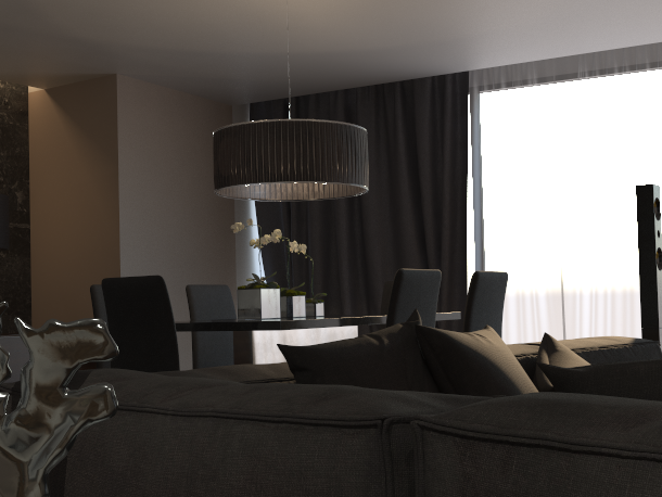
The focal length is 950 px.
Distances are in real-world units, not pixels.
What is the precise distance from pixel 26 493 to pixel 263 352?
3702mm

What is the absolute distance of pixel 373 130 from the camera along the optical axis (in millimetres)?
7615

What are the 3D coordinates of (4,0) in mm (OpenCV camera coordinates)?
(-1737, -1326, 5268)

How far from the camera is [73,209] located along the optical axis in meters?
7.12

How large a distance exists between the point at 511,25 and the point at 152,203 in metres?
2.94

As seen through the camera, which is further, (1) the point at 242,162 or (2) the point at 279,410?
(1) the point at 242,162

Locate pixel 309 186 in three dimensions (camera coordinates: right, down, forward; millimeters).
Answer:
(-103, -313, 4817)

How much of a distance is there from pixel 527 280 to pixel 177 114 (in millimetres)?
2959

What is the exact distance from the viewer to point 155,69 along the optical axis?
6803mm

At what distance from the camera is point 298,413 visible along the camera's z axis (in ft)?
4.37

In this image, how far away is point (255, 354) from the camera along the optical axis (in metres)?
4.58

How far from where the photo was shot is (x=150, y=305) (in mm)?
4033

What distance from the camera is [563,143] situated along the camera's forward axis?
7013 mm

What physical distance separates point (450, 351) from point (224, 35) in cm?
411

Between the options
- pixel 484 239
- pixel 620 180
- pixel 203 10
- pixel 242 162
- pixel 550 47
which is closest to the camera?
pixel 242 162

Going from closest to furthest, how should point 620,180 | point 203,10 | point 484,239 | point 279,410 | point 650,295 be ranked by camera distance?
point 279,410
point 650,295
point 203,10
point 620,180
point 484,239

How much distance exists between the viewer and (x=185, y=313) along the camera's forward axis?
24.2ft

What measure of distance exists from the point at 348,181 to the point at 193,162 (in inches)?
121

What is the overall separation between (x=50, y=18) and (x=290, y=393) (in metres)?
4.70

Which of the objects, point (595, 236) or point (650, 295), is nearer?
point (650, 295)

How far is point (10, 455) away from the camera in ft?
3.09

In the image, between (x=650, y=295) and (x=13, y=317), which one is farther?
(x=13, y=317)

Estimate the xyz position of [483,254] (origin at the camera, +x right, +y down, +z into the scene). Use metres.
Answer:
(1.18, 0.05, 7.33)
